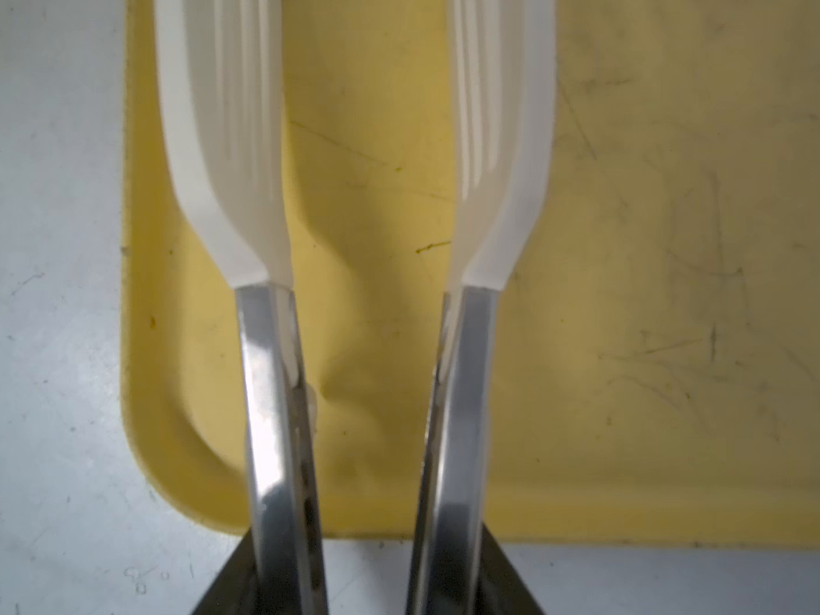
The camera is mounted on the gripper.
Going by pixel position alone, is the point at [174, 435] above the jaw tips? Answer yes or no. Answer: Yes
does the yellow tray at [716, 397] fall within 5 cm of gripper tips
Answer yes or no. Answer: No
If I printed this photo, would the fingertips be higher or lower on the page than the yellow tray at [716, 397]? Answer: Lower
